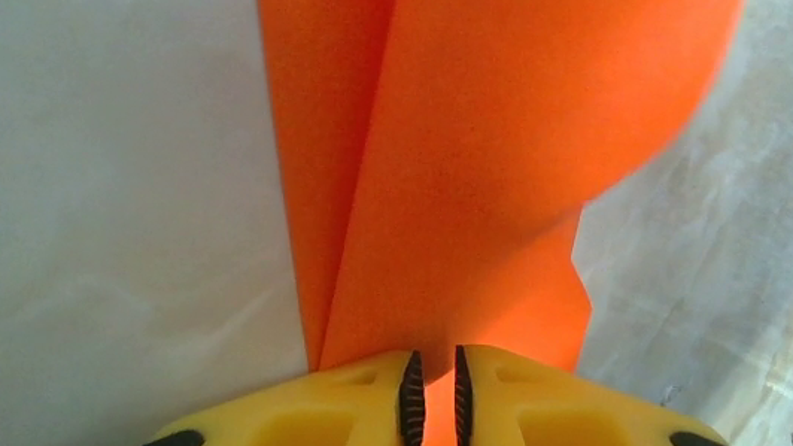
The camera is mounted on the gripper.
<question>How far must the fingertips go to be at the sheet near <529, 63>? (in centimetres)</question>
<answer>5.1 centimetres in a straight line.</answer>
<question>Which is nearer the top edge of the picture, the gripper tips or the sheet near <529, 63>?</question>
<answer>The sheet near <529, 63> is nearer the top of the picture than the gripper tips.</answer>
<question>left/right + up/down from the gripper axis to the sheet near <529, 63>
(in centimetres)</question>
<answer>It's 1.5 centimetres right and 4.5 centimetres up.</answer>
